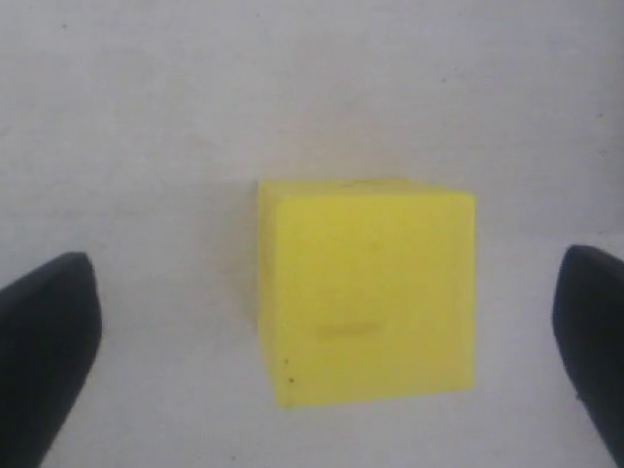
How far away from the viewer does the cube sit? approx. 162 mm
